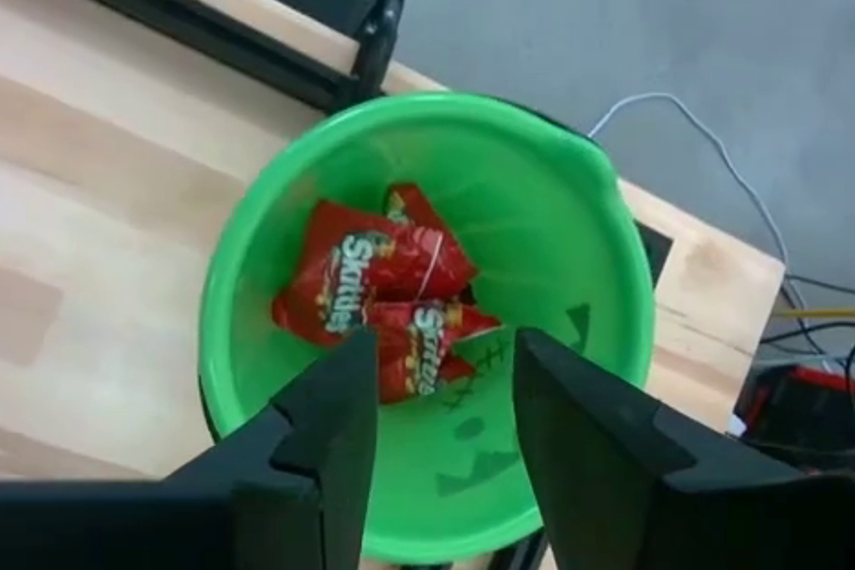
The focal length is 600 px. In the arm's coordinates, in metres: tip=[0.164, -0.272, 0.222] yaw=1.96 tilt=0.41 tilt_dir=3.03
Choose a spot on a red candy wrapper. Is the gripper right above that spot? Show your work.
Red candy wrapper: at (366, 254)
Spot straight below the gripper: (348, 295)
Error right in the image ≈ 0.008 m
Error up in the image ≈ 0.020 m
Image right, in the arm's axes = (cos(yaw), sin(yaw)) = (cos(1.96), sin(1.96)) = (-0.379, 0.925)
Image up, in the arm's axes = (-sin(yaw), cos(yaw)) = (-0.925, -0.379)
Move = error right × image right + error up × image up = 0.008 × (-0.379, 0.925) + 0.020 × (-0.925, -0.379) = (-0.022, 0.000) m
Goal = tip + move = (0.164, -0.272) + (-0.022, 0.000) = (0.142, -0.272) m
Distance to move = √((-0.022)² + 0.000²) = 0.022 m
Lined up (within 0.02 m)? 0.022 ≥ 0.02, so no
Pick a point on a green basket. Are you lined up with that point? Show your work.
Green basket: at (517, 179)
Spot straight below the gripper: (348, 295)
Error right in the image ≈ 0.065 m
Error up in the image ≈ 0.051 m
Image right, in the arm's axes = (cos(yaw), sin(yaw)) = (cos(1.96), sin(1.96)) = (-0.379, 0.925)
Image up, in the arm's axes = (-sin(yaw), cos(yaw)) = (-0.925, -0.379)
Move = error right × image right + error up × image up = 0.065 × (-0.379, 0.925) + 0.051 × (-0.925, -0.379) = (-0.072, 0.041) m
Goal = tip + move = (0.164, -0.272) + (-0.072, 0.041) = (0.092, -0.231) m
Distance to move = √((-0.072)² + 0.041²) = 0.083 m
Lined up (within 0.02 m)? 0.083 ≥ 0.02, so no
